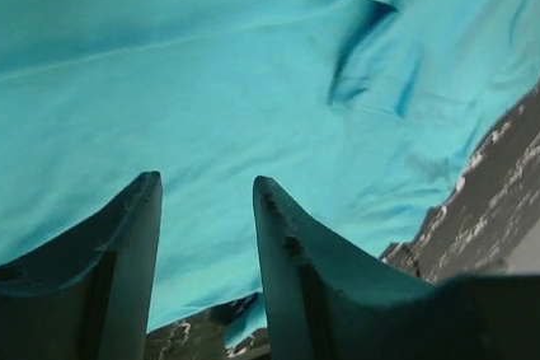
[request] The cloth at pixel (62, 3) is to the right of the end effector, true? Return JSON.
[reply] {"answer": false}
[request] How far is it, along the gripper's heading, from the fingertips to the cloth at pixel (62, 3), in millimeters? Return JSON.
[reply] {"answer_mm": 48}
